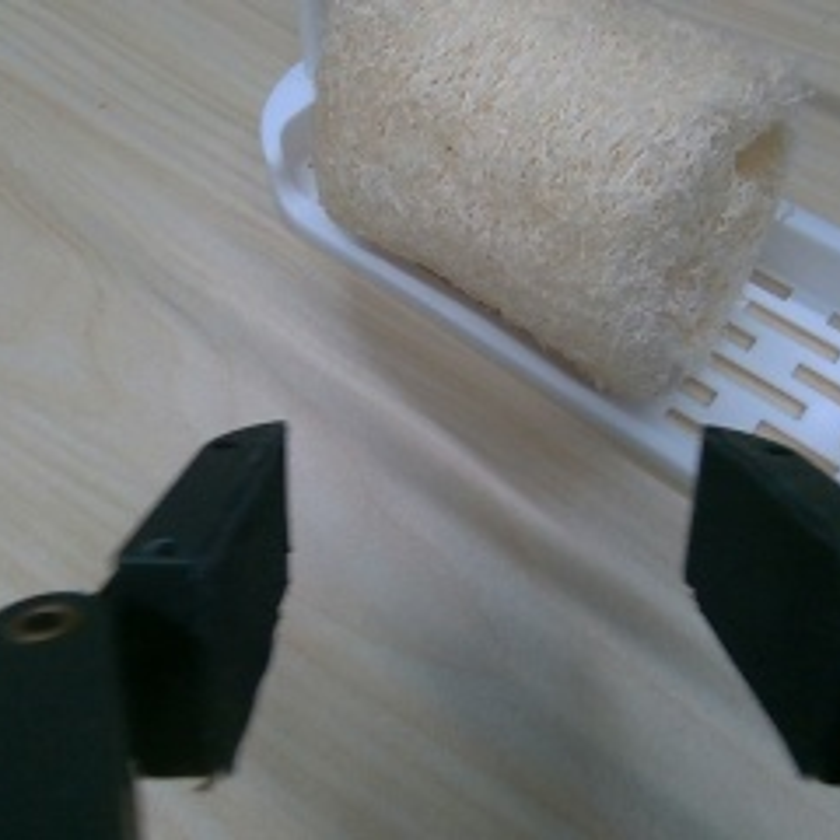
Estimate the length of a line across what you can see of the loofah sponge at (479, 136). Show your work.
Physical size: about 8.4 cm
Opposite edges: (321, 71), (757, 251)
Apparent size = sqrt((757 - 321)^2 + (251 - 71)^2) = 472 px
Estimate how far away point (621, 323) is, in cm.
12.2
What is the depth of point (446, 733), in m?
0.13
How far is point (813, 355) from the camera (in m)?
0.16
